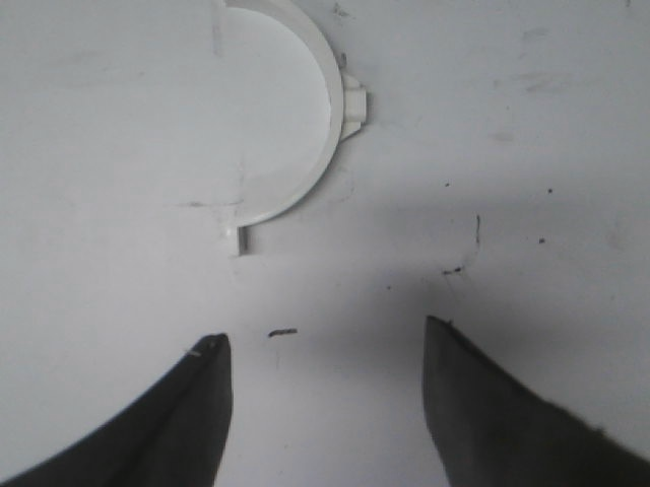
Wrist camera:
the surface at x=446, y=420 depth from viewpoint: 10.1 cm
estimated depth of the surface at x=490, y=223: 27.4 cm
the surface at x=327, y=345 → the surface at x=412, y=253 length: 6.9 cm
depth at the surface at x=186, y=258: 26.9 cm
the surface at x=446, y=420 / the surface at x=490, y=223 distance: 19.0 cm
